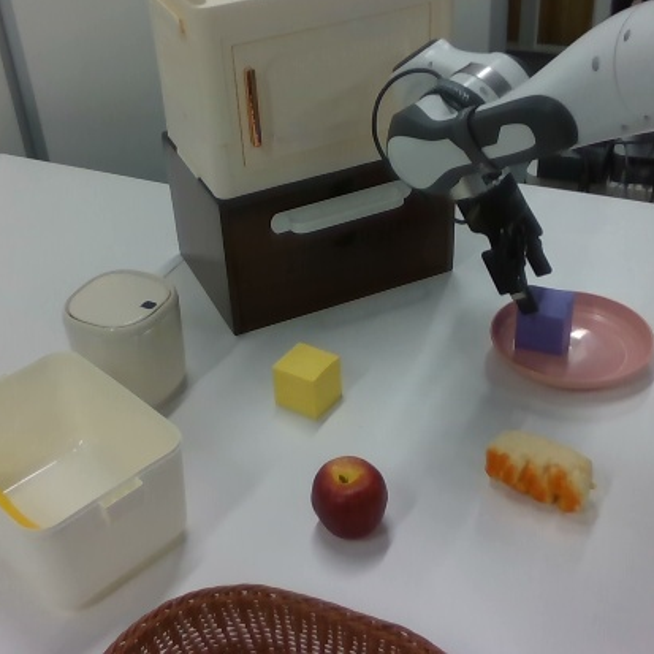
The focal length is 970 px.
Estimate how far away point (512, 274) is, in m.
1.149
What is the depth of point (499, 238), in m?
1.167
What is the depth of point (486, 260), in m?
1.155
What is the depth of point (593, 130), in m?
0.856
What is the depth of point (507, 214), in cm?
115.7
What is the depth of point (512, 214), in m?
1.159
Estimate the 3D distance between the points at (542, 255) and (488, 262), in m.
0.131
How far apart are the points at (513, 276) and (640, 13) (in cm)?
41.4
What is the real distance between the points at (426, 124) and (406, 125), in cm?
2.8
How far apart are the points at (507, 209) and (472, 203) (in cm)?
4.2
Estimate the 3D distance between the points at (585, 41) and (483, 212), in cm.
33.9
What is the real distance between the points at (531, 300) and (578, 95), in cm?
39.0
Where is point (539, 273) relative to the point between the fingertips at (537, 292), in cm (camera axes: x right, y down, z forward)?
1.2, -2.4, 3.5
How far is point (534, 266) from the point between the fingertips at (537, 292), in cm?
4.6
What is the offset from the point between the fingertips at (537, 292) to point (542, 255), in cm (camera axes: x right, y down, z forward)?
1.2, -4.7, 2.0
